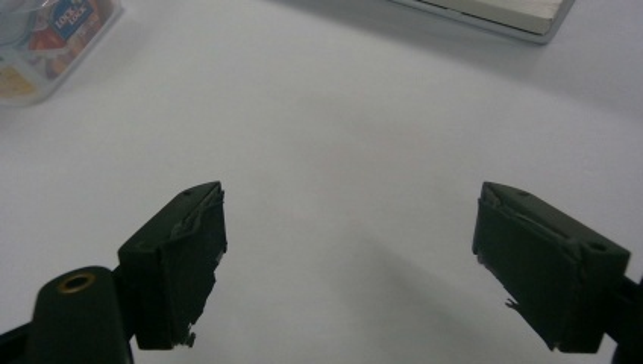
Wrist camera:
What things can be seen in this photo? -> There are two dark gripper fingers, a clear plastic container with a colourful label, and part of a pale object with a grey edge, all over a white surface.
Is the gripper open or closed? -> The gripper is open, with a wide gap between its fingers.
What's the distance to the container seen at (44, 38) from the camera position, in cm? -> about 20.4 cm
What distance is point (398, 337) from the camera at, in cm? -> about 13.1 cm
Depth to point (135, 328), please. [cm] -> about 6.8 cm
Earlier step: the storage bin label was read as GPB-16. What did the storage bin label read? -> The storage bin label read GPB-16.
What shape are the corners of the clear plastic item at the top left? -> The corner that can be seen is rounded.
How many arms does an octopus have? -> An octopus has eight arms.
